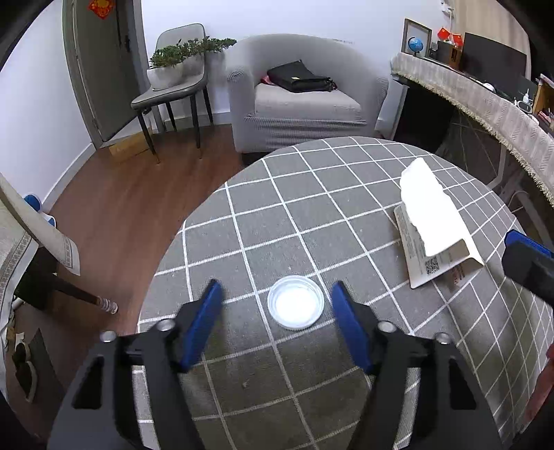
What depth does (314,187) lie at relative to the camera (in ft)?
0.596

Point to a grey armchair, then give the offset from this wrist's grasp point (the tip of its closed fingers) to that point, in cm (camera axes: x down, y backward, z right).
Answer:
(298,100), offset (-58.0, -65.3, 9.7)

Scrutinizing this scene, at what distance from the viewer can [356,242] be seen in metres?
0.147

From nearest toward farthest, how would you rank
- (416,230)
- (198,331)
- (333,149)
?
(198,331)
(416,230)
(333,149)

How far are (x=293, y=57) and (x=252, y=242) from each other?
1319mm

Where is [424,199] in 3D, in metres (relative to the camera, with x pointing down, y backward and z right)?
(-0.019, -0.108, 0.092)

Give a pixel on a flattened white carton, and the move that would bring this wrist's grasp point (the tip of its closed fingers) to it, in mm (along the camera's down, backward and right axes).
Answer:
(433, 228), offset (-35, 35, 89)

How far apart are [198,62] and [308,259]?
4.512ft

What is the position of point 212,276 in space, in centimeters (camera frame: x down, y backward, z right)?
(3.0, -13.0, -4.0)

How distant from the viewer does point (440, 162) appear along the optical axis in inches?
9.10

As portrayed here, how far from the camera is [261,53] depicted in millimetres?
889

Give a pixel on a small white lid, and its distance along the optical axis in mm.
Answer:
(296, 306), 114 mm

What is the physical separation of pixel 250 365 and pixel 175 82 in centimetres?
131.3

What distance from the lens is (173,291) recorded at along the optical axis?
0.122 metres

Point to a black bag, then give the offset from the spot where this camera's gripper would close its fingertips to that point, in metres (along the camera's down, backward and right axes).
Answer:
(300, 76), offset (-0.816, -0.750, 0.125)

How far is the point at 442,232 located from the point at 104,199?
142.8 centimetres

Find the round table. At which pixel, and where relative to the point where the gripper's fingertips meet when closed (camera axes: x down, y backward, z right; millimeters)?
[312, 194], offset (-64, -46, 31)

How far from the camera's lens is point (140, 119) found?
0.921m

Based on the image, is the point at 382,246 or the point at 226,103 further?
the point at 226,103

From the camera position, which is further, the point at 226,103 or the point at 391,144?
the point at 226,103

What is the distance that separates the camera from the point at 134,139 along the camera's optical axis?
121.2 cm

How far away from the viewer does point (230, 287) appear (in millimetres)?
125
